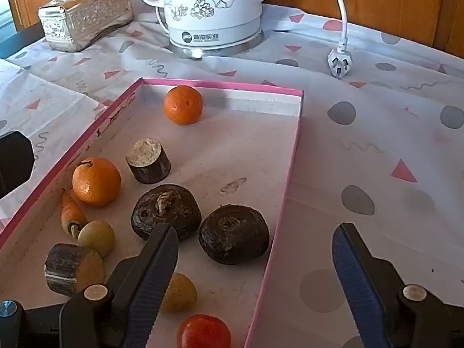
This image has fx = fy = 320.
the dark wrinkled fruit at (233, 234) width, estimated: 4 centimetres.
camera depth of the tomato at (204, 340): 14 centimetres.
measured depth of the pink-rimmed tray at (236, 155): 28 centimetres.
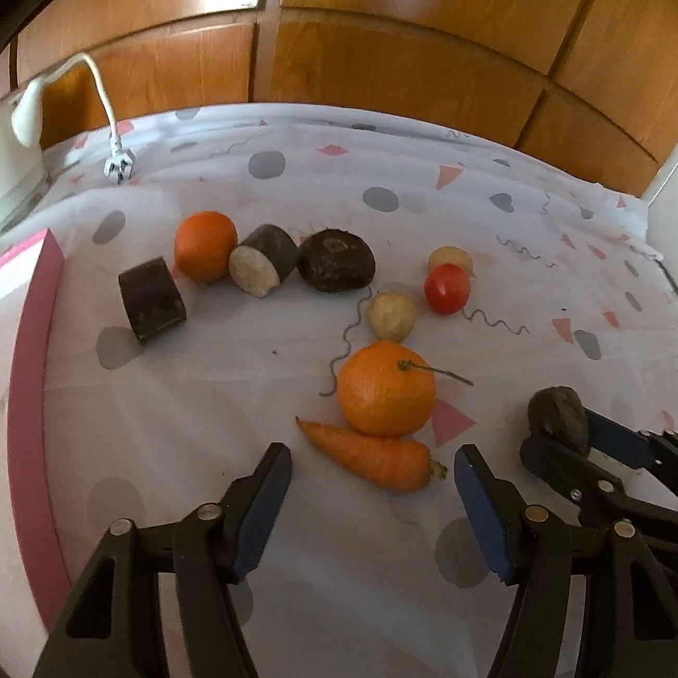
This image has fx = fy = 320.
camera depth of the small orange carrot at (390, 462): 12 centimetres.
